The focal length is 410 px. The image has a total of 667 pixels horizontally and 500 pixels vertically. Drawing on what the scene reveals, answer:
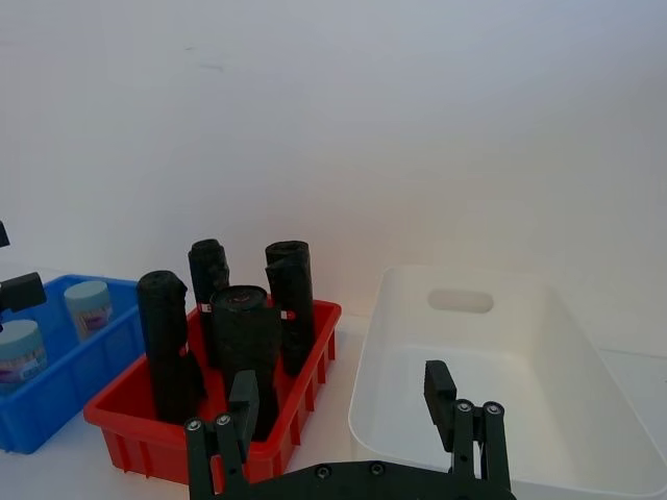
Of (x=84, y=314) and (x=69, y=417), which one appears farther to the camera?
(x=84, y=314)

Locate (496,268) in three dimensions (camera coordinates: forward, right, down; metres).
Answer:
(0.538, 0.216, 0.023)

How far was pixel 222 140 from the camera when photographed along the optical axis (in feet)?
1.90

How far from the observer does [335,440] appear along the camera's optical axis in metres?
0.41

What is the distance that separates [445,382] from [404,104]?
0.41 meters

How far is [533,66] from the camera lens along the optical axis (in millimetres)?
442

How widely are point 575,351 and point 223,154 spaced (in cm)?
49.3

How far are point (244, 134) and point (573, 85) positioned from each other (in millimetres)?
404

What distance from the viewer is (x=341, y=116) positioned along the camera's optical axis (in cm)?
52.2

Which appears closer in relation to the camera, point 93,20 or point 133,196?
point 93,20

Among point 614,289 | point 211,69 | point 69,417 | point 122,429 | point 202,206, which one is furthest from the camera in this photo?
point 202,206

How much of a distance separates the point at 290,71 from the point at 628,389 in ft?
1.83

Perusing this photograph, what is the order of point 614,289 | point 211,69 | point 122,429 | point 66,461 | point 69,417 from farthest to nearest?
point 211,69 → point 614,289 → point 69,417 → point 66,461 → point 122,429

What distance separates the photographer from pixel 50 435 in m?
0.41

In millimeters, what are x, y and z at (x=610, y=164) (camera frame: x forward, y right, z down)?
(455, 311, -97)

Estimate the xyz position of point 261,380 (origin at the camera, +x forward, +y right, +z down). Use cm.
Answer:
(35.3, -6.1, 11.2)

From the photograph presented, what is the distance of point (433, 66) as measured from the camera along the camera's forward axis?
47.1 centimetres

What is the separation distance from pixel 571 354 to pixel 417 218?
240 mm

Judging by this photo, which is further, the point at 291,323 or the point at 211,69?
the point at 211,69

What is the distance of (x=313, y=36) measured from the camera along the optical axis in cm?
49.7

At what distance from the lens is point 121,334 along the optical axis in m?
0.49

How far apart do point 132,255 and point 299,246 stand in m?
0.41

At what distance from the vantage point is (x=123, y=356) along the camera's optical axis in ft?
1.63
